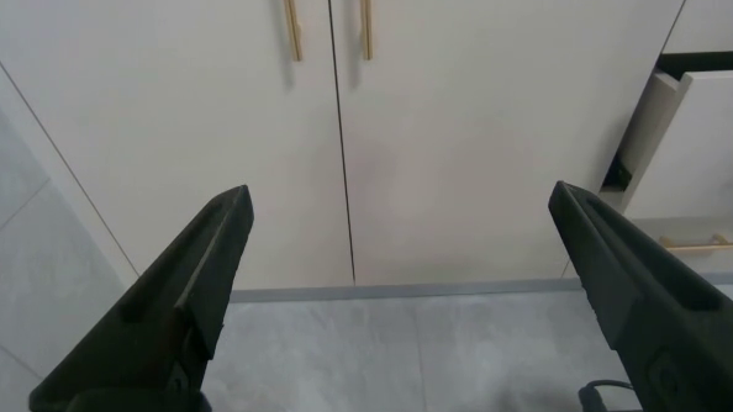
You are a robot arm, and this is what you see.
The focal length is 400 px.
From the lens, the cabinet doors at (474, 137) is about 567 millimeters away.
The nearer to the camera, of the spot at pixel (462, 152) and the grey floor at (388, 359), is the spot at pixel (462, 152).
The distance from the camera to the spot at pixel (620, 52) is 492 millimeters.
